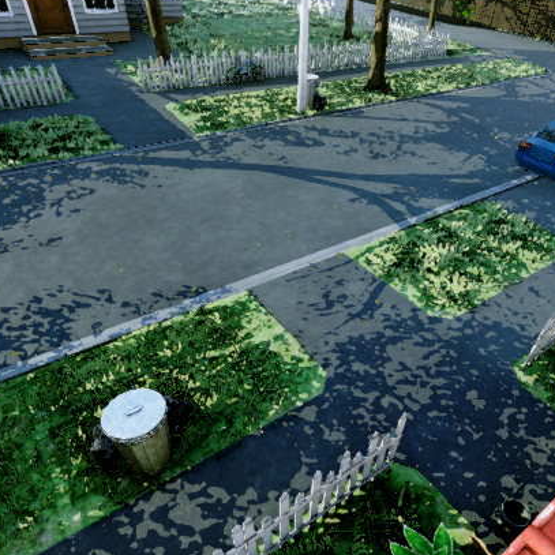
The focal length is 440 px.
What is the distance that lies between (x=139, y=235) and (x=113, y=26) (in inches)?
634

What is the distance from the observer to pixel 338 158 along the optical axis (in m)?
12.9

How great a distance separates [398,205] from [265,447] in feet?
24.1

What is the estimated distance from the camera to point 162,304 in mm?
7955

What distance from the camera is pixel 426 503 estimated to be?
4.82m

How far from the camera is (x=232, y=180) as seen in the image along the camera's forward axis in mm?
11682

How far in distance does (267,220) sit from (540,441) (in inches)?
276

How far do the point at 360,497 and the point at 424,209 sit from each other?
302 inches

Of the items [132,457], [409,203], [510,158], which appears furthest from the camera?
[510,158]

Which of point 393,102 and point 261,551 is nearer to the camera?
point 261,551

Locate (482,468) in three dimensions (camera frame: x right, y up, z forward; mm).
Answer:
(2606, -2431, 5111)

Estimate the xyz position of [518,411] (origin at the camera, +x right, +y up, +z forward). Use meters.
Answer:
(3.48, -1.92, 5.77)

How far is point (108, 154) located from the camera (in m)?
12.9

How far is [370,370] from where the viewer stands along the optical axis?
6480 millimetres

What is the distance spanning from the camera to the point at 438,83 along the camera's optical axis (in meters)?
19.3

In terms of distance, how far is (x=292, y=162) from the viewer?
12.6 meters

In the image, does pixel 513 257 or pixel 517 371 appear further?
pixel 513 257

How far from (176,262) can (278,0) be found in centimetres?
3257

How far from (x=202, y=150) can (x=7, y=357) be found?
26.3ft

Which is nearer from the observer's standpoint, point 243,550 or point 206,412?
point 243,550

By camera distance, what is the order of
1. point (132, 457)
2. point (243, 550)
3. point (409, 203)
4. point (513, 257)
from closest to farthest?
point (243, 550), point (132, 457), point (513, 257), point (409, 203)

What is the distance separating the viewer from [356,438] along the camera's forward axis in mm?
5574

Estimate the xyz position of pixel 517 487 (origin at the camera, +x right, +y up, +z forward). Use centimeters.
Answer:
(295, -259, 487)
